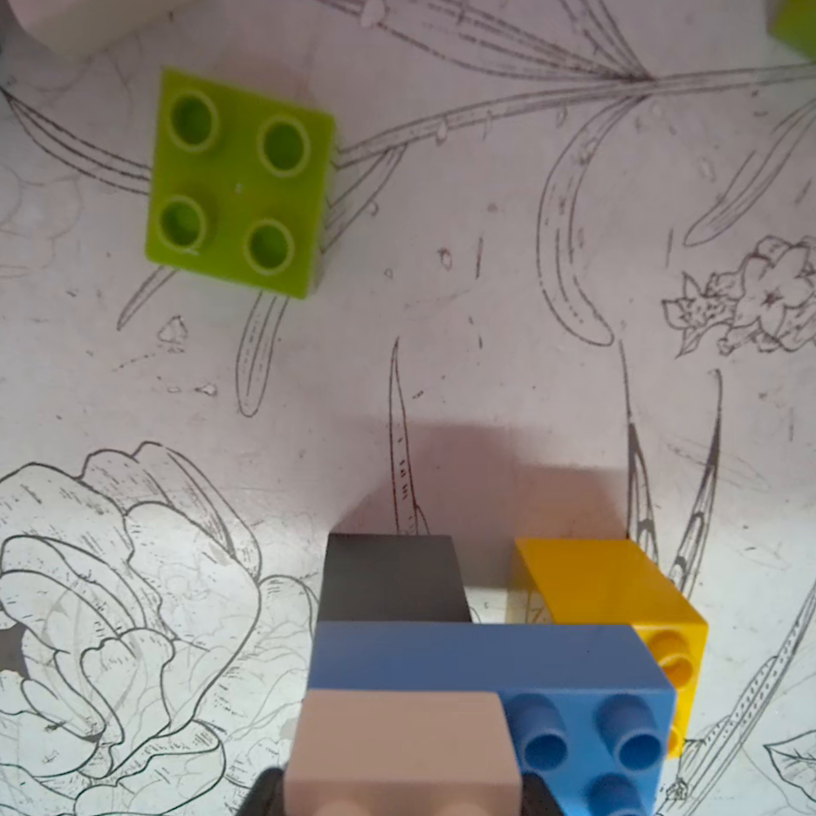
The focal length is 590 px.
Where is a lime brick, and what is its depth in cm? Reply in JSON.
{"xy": [241, 160], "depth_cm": 10.7}
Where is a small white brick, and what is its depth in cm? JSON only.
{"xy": [404, 785], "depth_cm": 7.6}
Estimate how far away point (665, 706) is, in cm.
9.9
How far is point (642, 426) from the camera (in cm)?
14.6
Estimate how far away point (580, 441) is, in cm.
14.7
